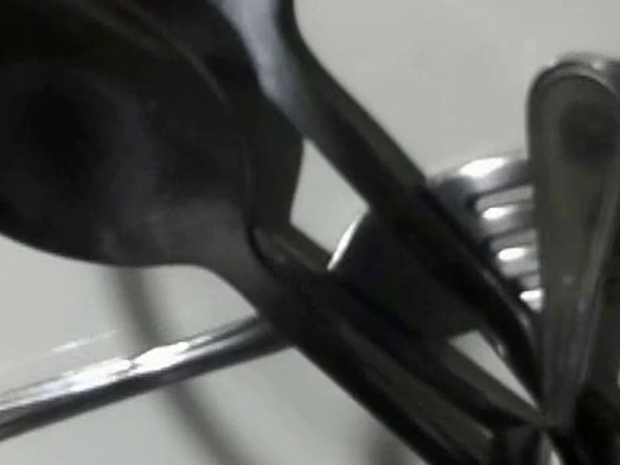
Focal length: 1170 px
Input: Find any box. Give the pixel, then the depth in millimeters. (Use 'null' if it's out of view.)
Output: null
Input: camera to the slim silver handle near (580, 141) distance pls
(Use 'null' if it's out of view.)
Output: About 153 mm from the camera.
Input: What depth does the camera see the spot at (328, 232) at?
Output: Approximately 162 mm.
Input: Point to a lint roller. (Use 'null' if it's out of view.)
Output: null
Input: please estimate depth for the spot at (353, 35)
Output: The depth is 153 mm.
